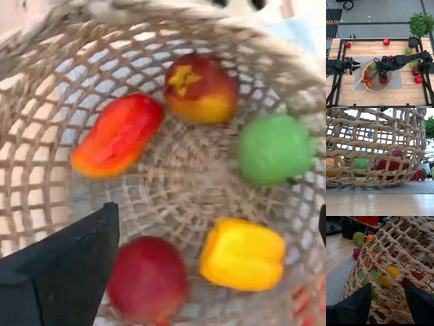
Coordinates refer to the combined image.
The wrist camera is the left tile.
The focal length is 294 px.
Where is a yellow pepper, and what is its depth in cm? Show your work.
Pixel: (244, 254)
Edge pixels: (204, 245), (283, 265)
Size in pixels = √((283 − 204)² + (265 − 245)²) = 81 px
True size ≈ 7.9 cm
Distance = focal length × true size ÷ size in pixels = 294 × 7.9 ÷ 81 = 28.7 cm
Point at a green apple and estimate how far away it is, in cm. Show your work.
Pixel: (274, 148)
Edge pixels: (237, 149), (314, 149)
Size in pixels = 314 − 237 = 77 px
True size ≈ 7.8 cm
Distance = focal length × true size ÷ size in pixels = 294 × 7.8 ÷ 77 = 29.8 cm
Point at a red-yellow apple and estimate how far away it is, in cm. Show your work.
Pixel: (201, 88)
Edge pixels: (165, 88), (237, 88)
Size in pixels = 237 − 165 = 72 px
True size ≈ 7.6 cm
Distance = focal length × true size ÷ size in pixels = 294 × 7.6 ÷ 72 = 31.0 cm
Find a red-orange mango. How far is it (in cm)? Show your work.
Pixel: (117, 136)
Edge pixels: (90, 177), (148, 96)
Size in pixels = √((148 − 90)² + (177 − 96)²) = 100 px
True size ≈ 10.1 cm
Distance = focal length × true size ÷ size in pixels = 294 × 10.1 ÷ 100 = 29.7 cm
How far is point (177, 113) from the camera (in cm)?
31.1
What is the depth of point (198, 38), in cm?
28.8
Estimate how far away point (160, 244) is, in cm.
28.3
